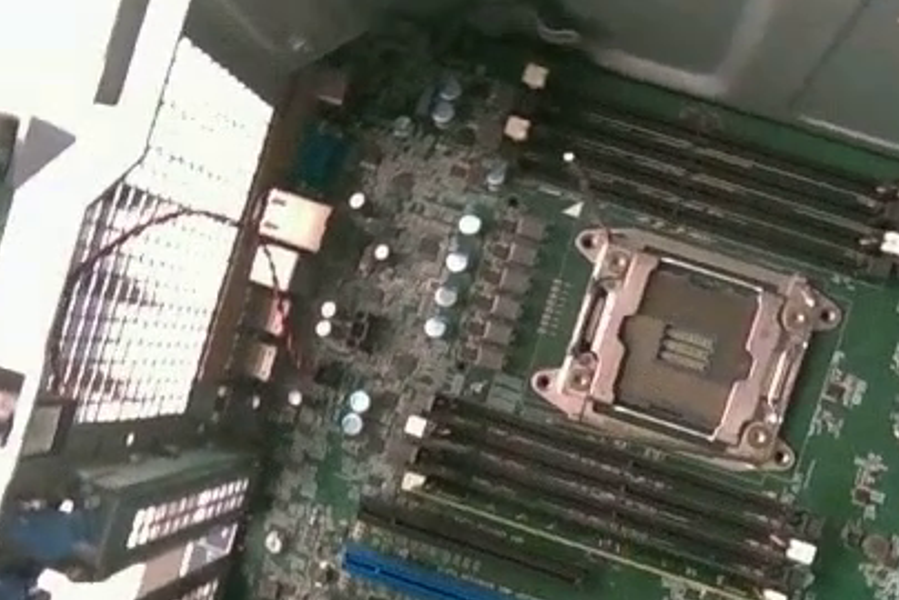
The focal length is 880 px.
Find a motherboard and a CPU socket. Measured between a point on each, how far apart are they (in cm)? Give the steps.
Motherboard: at (622, 370), depth ≈ 33.2 cm
CPU socket: at (687, 347), depth ≈ 33.1 cm
Offset in the image plane ≈ 2.6 cm
Depth offset = 33.2 − 33.1 = 0.1 cm
Distance = √(offset in the image plane² + depth offset²) = √(2.6² + 0.1²) = 2.6 cm
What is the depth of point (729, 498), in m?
0.327
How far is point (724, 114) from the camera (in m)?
0.330
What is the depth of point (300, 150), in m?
0.332
